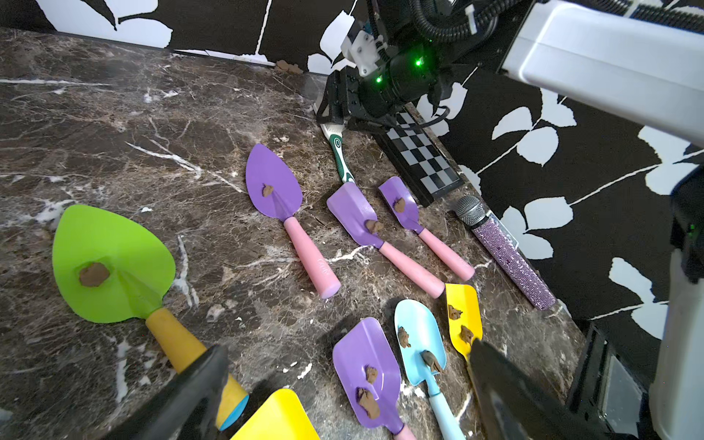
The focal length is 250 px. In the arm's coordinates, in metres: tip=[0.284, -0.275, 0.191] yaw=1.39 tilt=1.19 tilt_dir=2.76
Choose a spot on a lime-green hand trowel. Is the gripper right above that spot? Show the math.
Lime-green hand trowel: at (113, 263)
Spot straight below the gripper: (255, 392)
Error right in the image ≈ -0.142 m
Error up in the image ≈ 0.084 m
Image right, in the arm's axes = (cos(yaw), sin(yaw)) = (cos(1.39), sin(1.39)) = (0.180, 0.984)
Image up, in the arm's axes = (-sin(yaw), cos(yaw)) = (-0.984, 0.180)
Move = error right × image right + error up × image up = -0.142 × (0.180, 0.984) + 0.084 × (-0.984, 0.180) = (-0.108, -0.125) m
Goal = tip + move = (0.284, -0.275) + (-0.108, -0.125) = (0.176, -0.400) m
Length of the move = √((-0.108)² + (-0.125)²) = 0.165 m
Lined up (within 0.02 m)? 0.165 ≥ 0.02, so no
